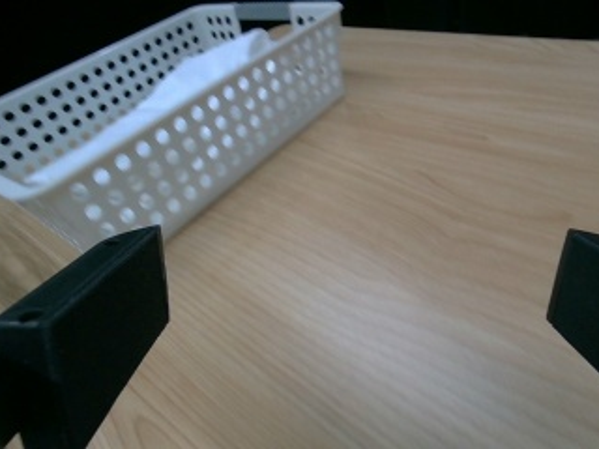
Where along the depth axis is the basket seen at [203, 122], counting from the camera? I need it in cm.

roughly 27.7 cm

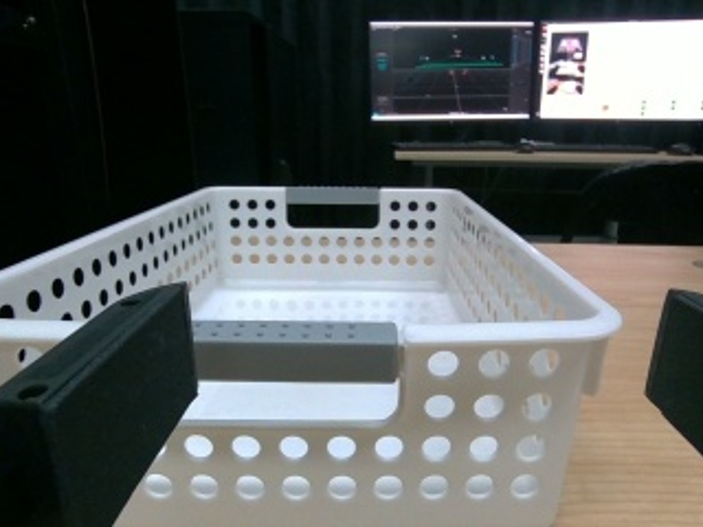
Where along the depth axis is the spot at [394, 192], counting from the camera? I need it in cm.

roughly 40.1 cm

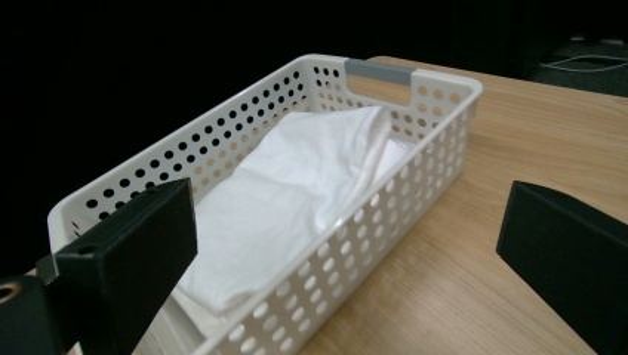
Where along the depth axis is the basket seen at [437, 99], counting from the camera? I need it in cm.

roughly 26.8 cm

